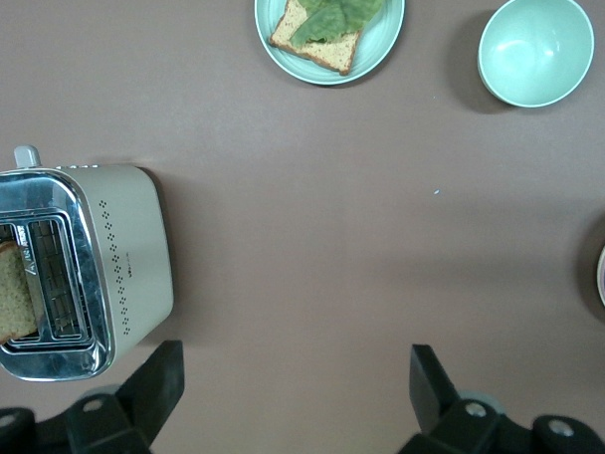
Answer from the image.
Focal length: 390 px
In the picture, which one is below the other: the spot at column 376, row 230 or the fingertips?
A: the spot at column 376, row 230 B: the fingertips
B
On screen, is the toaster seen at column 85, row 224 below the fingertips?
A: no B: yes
A
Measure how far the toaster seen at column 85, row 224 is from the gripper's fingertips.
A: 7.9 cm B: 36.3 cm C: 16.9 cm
B
